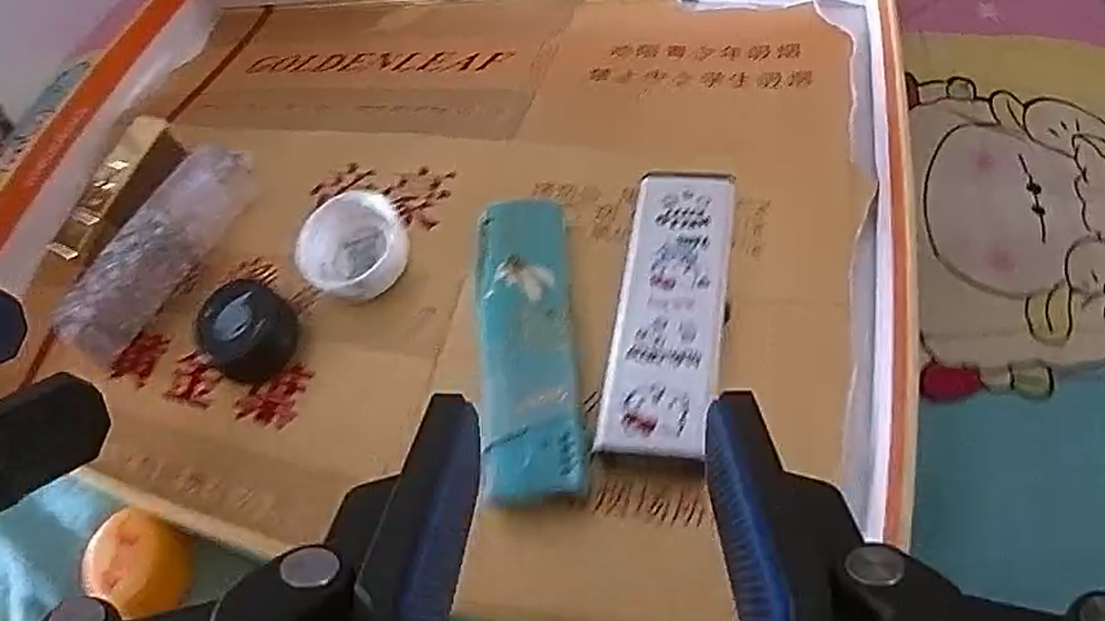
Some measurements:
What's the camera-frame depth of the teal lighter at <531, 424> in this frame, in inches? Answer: about 6.6 in
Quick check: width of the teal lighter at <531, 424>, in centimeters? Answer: about 2.2 cm
